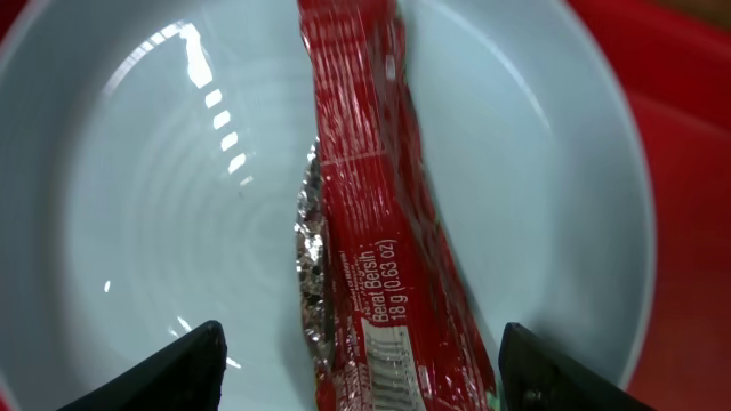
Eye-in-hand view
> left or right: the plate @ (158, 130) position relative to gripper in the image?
left
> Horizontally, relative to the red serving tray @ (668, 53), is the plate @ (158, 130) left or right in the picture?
left
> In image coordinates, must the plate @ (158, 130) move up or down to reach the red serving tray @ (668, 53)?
up
